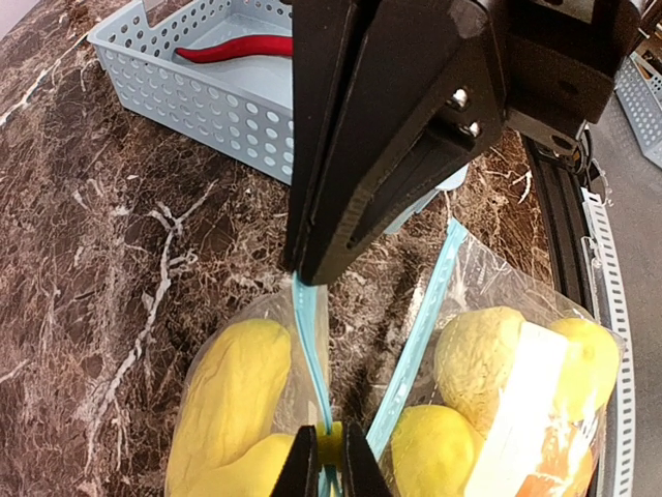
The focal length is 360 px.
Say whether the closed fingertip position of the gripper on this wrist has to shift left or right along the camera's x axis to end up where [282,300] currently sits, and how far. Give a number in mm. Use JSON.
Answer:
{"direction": "left", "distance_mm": 28}

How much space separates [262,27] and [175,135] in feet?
0.590

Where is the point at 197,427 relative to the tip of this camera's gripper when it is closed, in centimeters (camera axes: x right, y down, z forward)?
(-6.2, 3.0, 5.6)

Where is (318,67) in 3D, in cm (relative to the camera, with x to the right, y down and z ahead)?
(-0.1, -4.1, 7.4)

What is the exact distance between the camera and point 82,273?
0.698 feet

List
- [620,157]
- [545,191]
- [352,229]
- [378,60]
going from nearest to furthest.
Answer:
[378,60] < [352,229] < [545,191] < [620,157]

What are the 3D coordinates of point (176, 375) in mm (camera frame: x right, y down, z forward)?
(-92, 79, 202)

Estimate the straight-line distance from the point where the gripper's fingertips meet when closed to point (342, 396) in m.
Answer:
0.131

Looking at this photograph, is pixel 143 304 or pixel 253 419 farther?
pixel 143 304

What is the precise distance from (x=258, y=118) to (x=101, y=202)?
140 millimetres

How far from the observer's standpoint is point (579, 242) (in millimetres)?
312

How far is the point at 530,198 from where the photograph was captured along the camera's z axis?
319mm

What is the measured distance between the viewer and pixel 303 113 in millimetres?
80

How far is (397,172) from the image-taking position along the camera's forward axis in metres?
0.103

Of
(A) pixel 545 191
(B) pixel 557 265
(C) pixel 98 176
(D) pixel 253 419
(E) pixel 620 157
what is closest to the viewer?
(D) pixel 253 419

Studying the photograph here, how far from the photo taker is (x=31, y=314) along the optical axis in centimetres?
19.3

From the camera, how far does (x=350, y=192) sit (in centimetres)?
7.9

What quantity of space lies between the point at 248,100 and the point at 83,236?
0.158 m

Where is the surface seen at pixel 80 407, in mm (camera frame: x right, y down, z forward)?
(-158, 103, 178)

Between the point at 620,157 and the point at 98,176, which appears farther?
the point at 620,157

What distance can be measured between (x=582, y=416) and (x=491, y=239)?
169 mm

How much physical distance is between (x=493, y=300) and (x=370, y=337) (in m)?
0.087

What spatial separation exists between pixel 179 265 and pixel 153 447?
0.123 meters

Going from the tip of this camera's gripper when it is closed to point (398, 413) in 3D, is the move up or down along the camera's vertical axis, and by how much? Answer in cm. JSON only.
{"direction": "down", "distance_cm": 4.1}

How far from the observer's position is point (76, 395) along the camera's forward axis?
0.181 meters

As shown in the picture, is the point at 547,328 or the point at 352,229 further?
the point at 547,328

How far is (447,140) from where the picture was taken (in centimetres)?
10.0
